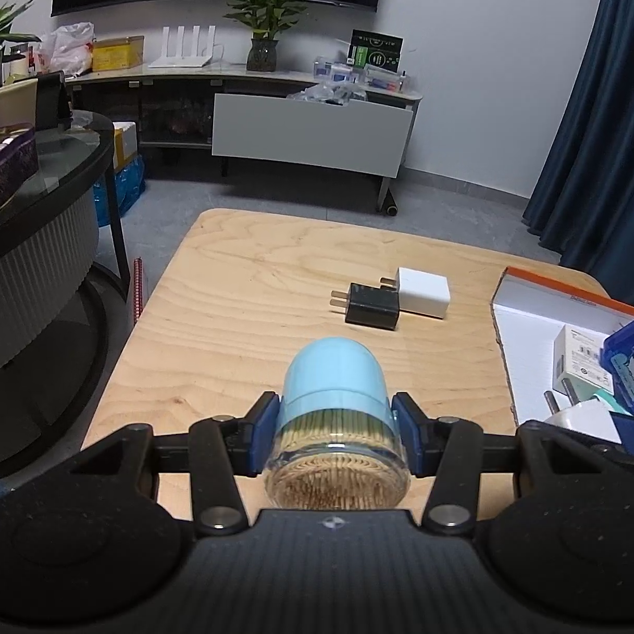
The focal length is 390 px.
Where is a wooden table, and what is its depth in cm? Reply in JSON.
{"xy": [245, 322], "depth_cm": 31.0}
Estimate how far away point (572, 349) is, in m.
0.314
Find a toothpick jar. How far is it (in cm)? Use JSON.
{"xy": [336, 415], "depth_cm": 11.8}
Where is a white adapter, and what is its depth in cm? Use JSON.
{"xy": [423, 293], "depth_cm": 34.2}
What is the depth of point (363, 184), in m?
1.510
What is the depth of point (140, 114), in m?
1.072
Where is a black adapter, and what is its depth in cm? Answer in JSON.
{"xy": [372, 305], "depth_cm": 32.3}
